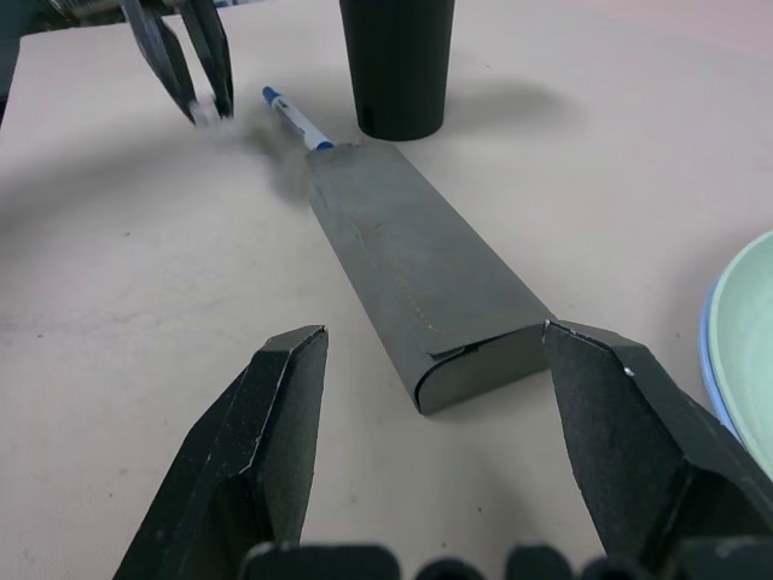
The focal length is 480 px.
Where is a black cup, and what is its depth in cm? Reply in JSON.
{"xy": [399, 39], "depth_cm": 25.5}
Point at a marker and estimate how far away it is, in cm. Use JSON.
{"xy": [315, 139], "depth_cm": 28.5}
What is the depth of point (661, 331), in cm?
17.7
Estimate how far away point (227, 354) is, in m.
0.180
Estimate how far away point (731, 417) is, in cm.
12.3
